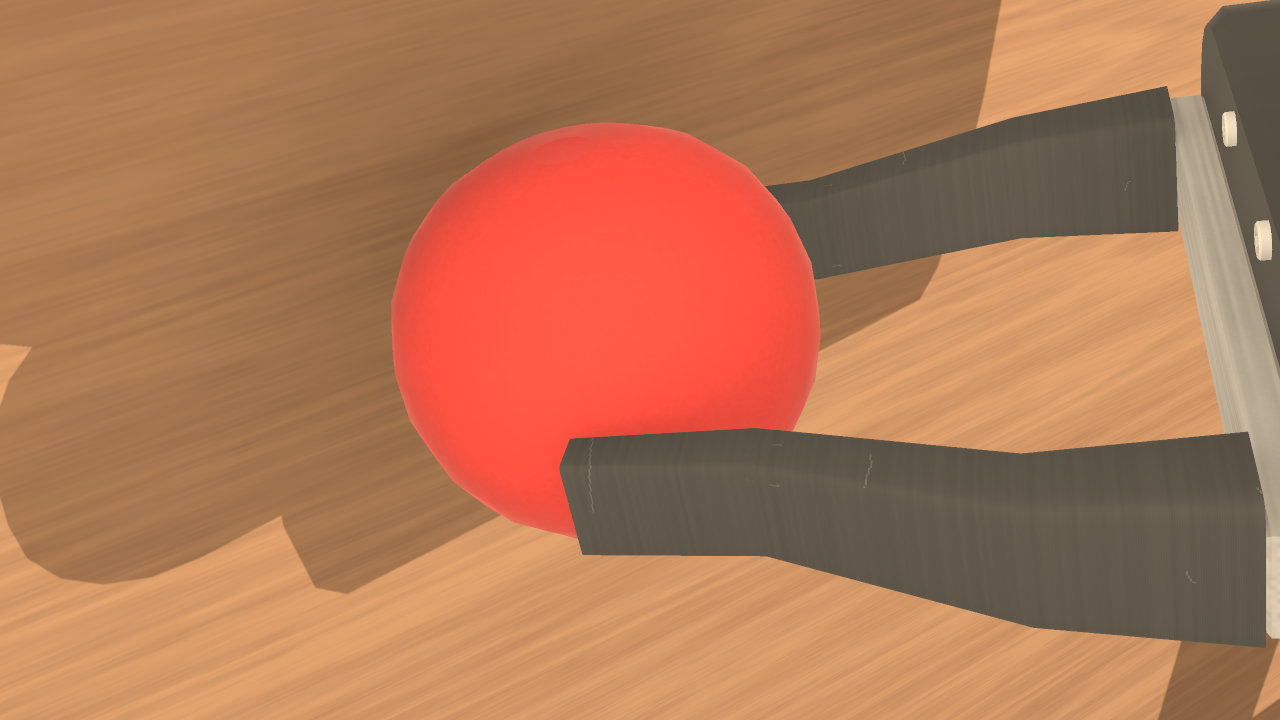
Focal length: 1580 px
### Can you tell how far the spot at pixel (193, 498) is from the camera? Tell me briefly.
Looks like 260 mm.

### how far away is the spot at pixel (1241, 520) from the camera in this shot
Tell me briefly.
Roughly 170 mm from the viewpoint.

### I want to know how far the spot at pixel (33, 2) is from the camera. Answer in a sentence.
I'd estimate 206 mm.

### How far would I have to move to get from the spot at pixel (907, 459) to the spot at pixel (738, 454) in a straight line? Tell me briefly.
Somewhere around 22 mm.

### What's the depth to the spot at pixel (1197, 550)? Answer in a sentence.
The spot at pixel (1197, 550) sits about 174 mm away.

